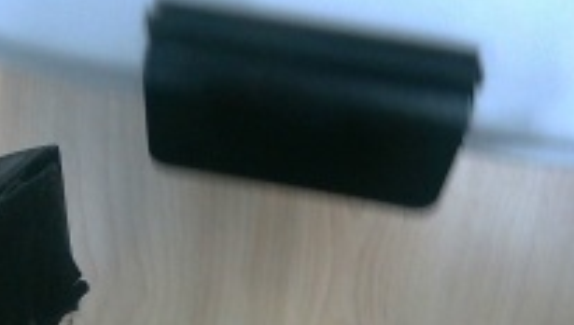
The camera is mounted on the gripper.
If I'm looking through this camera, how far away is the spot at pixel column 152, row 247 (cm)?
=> 29.4 cm.
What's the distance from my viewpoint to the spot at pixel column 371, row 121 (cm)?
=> 12.0 cm.
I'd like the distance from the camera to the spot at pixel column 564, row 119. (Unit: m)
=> 0.126 m.
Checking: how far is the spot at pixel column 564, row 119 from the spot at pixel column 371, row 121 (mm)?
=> 42 mm.
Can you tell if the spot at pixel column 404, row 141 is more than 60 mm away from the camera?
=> Yep.
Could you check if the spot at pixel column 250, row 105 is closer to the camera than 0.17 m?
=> Yep.
